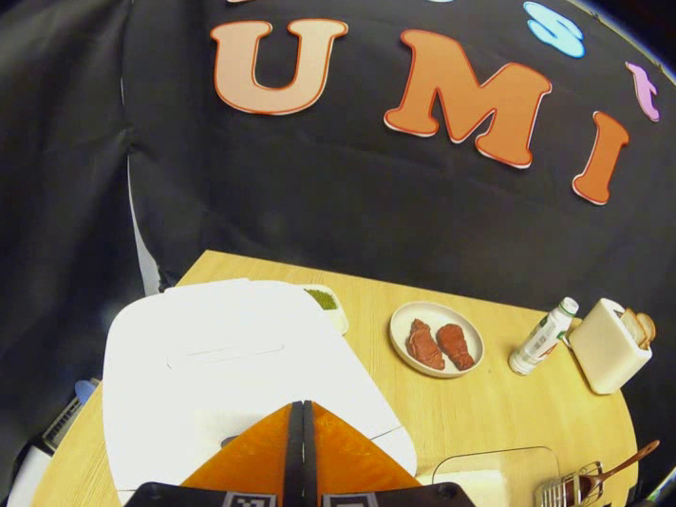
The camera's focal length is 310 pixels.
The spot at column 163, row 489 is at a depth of 4.8 cm.
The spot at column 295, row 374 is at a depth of 21.5 cm.
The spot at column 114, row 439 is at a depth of 12.1 cm.
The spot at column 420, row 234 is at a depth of 74.3 cm.
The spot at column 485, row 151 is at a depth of 60.2 cm.
